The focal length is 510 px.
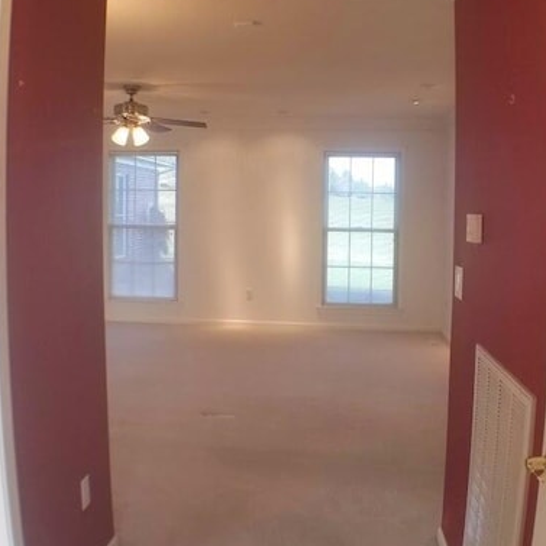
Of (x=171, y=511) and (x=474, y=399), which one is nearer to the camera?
(x=474, y=399)

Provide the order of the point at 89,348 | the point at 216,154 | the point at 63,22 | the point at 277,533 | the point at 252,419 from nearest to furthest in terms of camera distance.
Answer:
the point at 63,22, the point at 89,348, the point at 277,533, the point at 252,419, the point at 216,154

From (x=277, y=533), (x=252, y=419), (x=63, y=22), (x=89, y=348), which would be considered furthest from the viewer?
(x=252, y=419)

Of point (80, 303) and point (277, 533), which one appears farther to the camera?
point (277, 533)

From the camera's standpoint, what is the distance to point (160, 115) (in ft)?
19.4

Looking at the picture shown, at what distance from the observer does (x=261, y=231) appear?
643 cm

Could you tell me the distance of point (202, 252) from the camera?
6.53 metres

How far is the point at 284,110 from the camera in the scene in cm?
570

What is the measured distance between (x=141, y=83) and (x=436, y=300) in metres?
4.29

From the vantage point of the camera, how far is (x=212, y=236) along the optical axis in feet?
21.3

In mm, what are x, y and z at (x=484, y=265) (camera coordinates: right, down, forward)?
(720, -31, 1766)

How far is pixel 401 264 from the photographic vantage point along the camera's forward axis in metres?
6.40

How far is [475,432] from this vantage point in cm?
184

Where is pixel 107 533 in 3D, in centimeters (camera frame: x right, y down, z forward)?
(-69, 108, 220)

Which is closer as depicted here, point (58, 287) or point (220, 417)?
point (58, 287)

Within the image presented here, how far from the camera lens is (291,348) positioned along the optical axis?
5559 millimetres

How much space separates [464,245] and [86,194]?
4.92ft

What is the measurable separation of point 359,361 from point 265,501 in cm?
264

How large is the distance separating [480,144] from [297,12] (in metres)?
1.34

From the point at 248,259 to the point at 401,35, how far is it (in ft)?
12.7

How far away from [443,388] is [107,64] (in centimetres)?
371

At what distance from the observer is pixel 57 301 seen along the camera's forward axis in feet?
5.77

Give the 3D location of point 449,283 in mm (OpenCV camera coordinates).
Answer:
(2118, 101, 6226)
